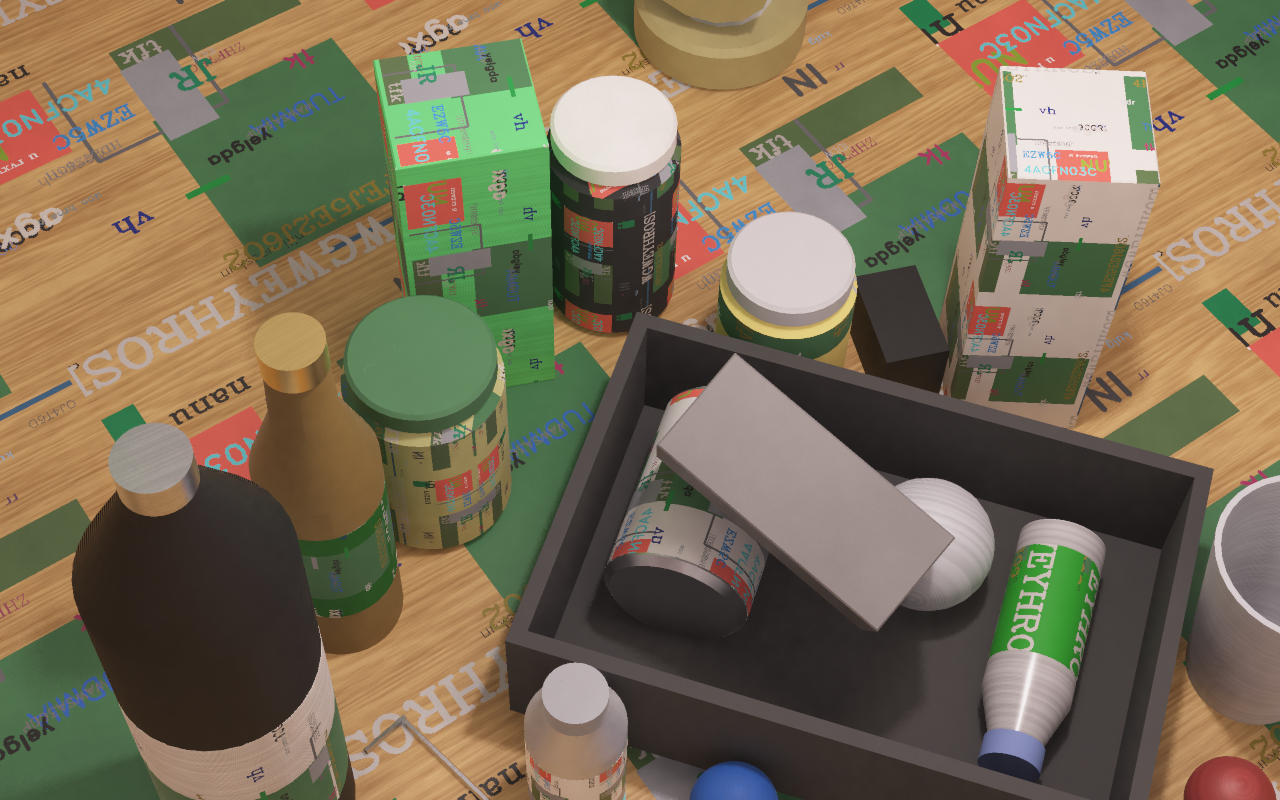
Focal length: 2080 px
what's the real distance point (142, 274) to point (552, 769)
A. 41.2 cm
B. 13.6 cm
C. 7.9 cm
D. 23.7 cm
A
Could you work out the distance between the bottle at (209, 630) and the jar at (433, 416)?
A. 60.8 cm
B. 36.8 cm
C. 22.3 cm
C
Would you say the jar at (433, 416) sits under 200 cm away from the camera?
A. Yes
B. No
A
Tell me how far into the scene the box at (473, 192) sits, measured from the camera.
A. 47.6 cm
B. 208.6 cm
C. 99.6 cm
C
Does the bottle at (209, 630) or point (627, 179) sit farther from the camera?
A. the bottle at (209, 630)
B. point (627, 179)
B
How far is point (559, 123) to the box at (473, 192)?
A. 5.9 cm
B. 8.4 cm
B
